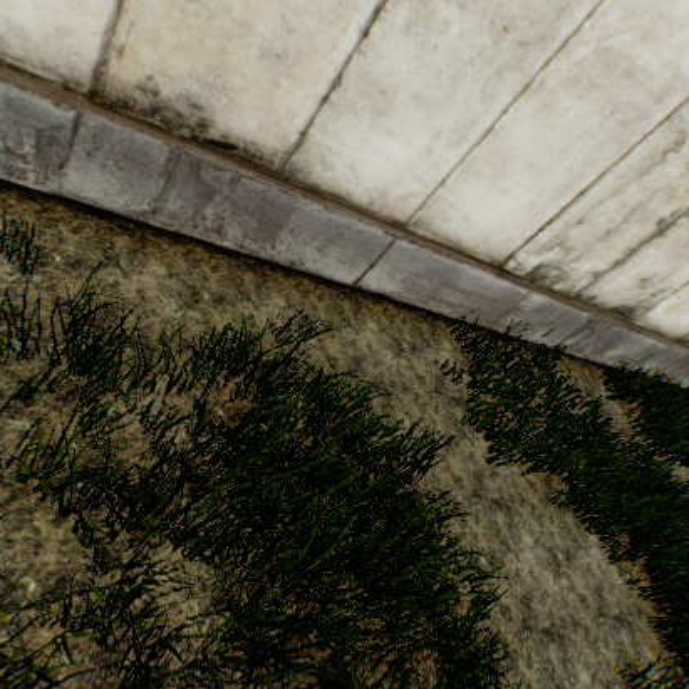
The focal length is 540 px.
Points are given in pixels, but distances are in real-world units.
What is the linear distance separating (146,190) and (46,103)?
75cm

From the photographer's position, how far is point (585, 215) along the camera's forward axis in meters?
4.87

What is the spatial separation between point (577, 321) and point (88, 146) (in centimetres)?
523

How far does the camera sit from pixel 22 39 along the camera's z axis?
8.98 feet

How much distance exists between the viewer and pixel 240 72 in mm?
3151

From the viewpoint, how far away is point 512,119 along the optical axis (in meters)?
3.88

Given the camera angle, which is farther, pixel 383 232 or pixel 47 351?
pixel 383 232

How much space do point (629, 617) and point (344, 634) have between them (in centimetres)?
316

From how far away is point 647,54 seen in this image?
12.2 ft

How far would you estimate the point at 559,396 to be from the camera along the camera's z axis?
6353 millimetres

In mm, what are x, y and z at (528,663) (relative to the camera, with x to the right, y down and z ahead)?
(1252, 2183, 3623)

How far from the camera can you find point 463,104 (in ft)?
12.1

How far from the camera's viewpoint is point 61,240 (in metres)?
3.44

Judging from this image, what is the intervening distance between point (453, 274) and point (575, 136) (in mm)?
1442

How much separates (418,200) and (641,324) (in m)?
4.00

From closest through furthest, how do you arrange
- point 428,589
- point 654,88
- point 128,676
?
point 128,676 < point 428,589 < point 654,88

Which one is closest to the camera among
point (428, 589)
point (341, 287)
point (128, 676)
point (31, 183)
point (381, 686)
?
point (128, 676)

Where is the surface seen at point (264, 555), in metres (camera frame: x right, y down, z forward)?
(-0.42, 1.08, 2.67)

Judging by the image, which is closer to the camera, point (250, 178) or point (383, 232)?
point (250, 178)

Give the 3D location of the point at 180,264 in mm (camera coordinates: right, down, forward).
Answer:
(-1228, -590, 3958)

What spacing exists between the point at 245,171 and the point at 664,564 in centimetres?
502

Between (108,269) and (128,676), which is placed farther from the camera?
(108,269)

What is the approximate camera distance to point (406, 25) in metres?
3.18
